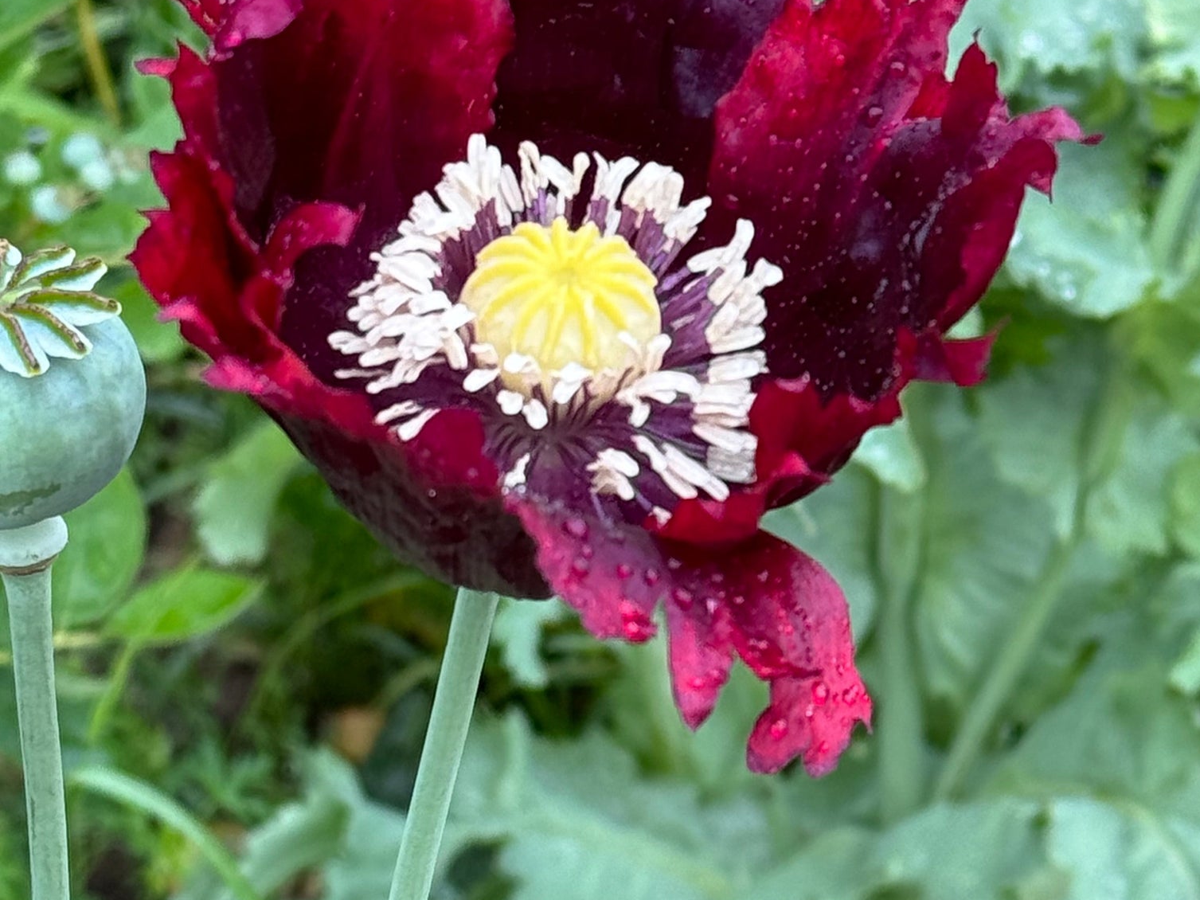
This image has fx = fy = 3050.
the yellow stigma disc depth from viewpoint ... 29.6 cm
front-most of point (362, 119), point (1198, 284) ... point (362, 119)
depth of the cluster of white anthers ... 30.5 cm
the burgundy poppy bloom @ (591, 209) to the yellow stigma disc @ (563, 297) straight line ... 2.6 cm
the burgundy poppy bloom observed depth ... 32.0 cm
